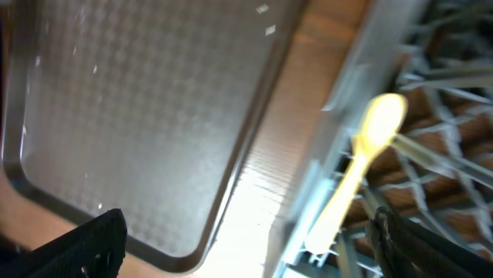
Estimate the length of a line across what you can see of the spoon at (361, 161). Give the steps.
Physical span: about 15.8 cm
Endpoints: (319, 253), (394, 93)
Apparent span = sqrt((394 - 319)^2 + (253 - 93)^2) = 177 px
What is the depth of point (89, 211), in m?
0.323
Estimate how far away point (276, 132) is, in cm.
25.0
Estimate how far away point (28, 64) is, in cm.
29.9
